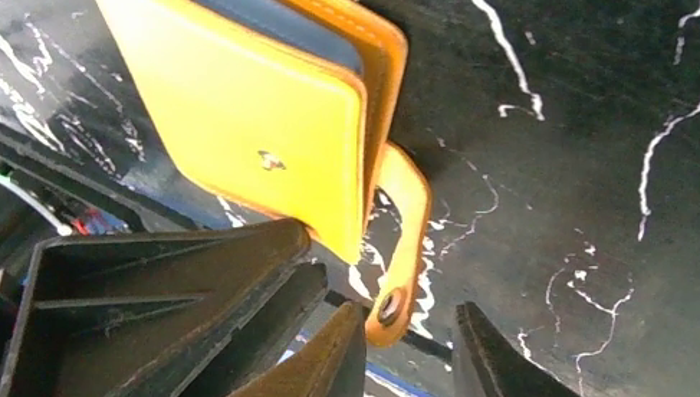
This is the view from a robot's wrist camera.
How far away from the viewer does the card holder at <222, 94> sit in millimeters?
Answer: In this image, the depth of the card holder at <222, 94> is roughly 146 mm.
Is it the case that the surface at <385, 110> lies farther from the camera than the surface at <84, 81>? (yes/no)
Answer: no
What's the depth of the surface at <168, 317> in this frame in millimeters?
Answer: The surface at <168, 317> appears at a camera distance of 190 mm.
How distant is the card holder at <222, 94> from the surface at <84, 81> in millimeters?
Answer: The straight-line distance between the surface at <84, 81> and the card holder at <222, 94> is 132 mm.
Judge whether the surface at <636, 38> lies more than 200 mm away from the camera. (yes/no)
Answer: no
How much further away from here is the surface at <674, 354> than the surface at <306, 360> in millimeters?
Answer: Along the optical axis, the surface at <674, 354> is offset behind the surface at <306, 360> by 63 mm.
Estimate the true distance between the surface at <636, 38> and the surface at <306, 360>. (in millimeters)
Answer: Going straight from the surface at <636, 38> to the surface at <306, 360> covers 76 mm.
